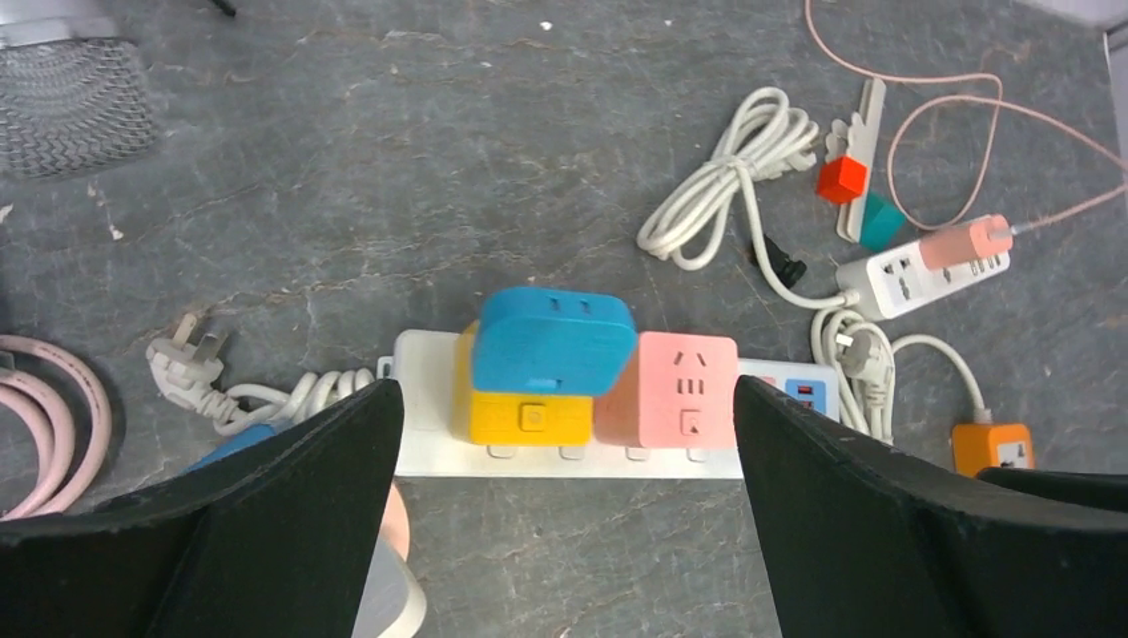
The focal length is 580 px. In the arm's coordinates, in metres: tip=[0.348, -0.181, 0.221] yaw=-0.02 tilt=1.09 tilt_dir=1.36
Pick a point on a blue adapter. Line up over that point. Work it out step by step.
Blue adapter: pixel (558, 338)
Where the gripper would land: (480, 405)
Gap right in the image ≈ 0.023 m
Gap up in the image ≈ 0.025 m
Image right, in the arm's axes = (cos(yaw), sin(yaw)) = (cos(-0.02), sin(-0.02)) = (1.000, -0.020)
Image up, in the arm's axes = (-sin(yaw), cos(yaw)) = (0.020, 1.000)
Move = gap right × image right + gap up × image up = 0.023 × (1.000, -0.020) + 0.025 × (0.020, 1.000) = (0.024, 0.025) m
Goal = tip + move = (0.348, -0.181) + (0.024, 0.025) = (0.372, -0.156) m
Length of the move = √(0.024² + 0.025²) = 0.035 m
Already lined up (within 0.02 m)? 0.035 ≥ 0.02, so no
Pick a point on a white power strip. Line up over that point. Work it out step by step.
White power strip: pixel (898, 286)
Where the gripper would land: (480, 405)
Gap right in the image ≈ 0.327 m
Gap up in the image ≈ 0.091 m
Image right, in the arm's axes = (cos(yaw), sin(yaw)) = (cos(-0.02), sin(-0.02)) = (1.000, -0.020)
Image up, in the arm's axes = (-sin(yaw), cos(yaw)) = (0.020, 1.000)
Move = gap right × image right + gap up × image up = 0.327 × (1.000, -0.020) + 0.091 × (0.020, 1.000) = (0.329, 0.084) m
Goal = tip + move = (0.348, -0.181) + (0.329, 0.084) = (0.677, -0.097) m
Length of the move = √(0.329² + 0.084²) = 0.340 m
Already lined up (within 0.02 m)? 0.340 ≥ 0.02, so no
